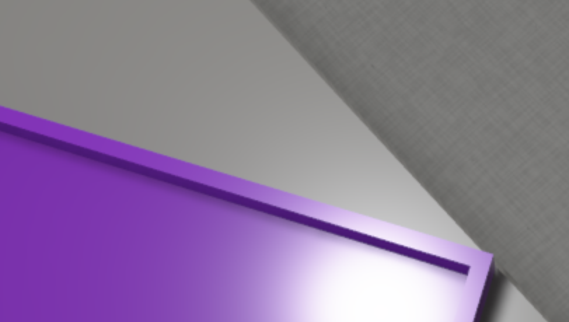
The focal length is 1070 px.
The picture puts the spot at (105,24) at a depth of 482 mm.
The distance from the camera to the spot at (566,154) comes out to 1107 mm.
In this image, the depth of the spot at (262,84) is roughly 458 mm.
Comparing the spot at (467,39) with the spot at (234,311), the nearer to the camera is the spot at (234,311).
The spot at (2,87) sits 485 mm from the camera.
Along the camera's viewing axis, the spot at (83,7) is 487 mm out.
